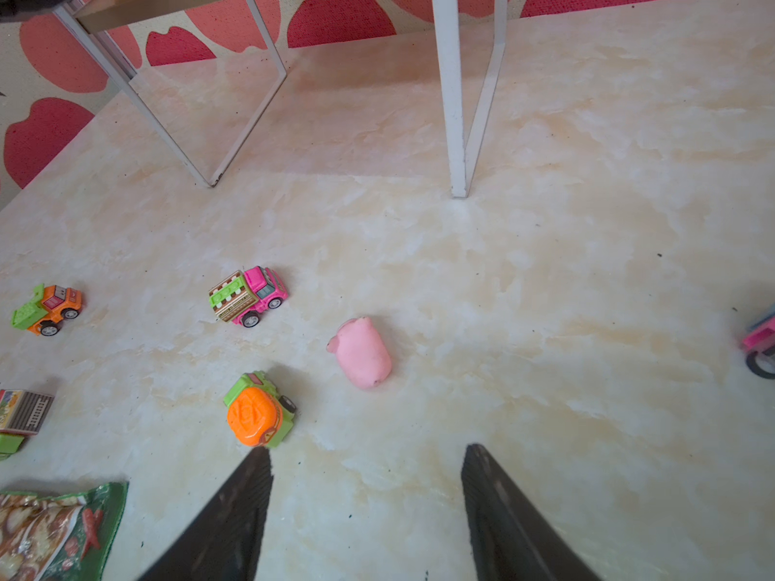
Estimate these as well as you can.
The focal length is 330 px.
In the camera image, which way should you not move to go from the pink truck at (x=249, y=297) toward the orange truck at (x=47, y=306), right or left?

right

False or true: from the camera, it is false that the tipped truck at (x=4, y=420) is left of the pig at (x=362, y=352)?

false

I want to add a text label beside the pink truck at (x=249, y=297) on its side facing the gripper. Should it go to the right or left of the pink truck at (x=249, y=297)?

right

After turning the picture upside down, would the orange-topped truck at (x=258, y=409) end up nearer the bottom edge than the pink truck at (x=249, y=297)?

no

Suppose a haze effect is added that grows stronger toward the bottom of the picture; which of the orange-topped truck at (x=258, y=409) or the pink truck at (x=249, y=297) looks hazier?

the orange-topped truck

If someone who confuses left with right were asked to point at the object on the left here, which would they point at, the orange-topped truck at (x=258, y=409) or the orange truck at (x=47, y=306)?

the orange-topped truck

